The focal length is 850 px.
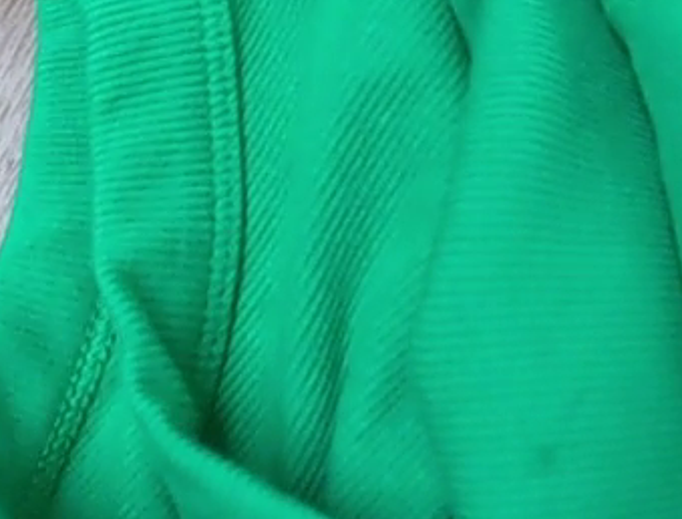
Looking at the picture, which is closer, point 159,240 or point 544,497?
point 544,497

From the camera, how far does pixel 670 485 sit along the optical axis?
0.102 m

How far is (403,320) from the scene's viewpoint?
11.8 centimetres

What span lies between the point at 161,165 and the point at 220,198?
10mm

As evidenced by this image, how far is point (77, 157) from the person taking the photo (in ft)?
0.420

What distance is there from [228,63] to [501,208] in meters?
0.048

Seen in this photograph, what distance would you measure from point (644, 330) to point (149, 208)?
7.3 centimetres

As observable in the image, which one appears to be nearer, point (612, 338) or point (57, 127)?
point (612, 338)

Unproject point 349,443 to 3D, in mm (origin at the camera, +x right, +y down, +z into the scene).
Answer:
(1, 25, 116)

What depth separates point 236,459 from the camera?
4.64 inches

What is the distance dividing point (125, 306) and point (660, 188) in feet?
0.257

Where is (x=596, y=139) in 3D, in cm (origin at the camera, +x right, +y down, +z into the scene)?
(3.6, -1.8, 11.6)

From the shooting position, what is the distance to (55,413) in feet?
0.395

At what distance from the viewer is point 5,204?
132mm

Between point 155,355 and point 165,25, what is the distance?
0.170ft

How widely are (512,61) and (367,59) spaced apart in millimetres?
21

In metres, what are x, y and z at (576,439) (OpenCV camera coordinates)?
(0.030, 0.023, 0.104)

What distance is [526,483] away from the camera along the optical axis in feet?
0.340

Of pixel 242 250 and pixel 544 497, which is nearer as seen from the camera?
pixel 544 497

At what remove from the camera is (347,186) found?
122 millimetres

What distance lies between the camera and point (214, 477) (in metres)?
0.110
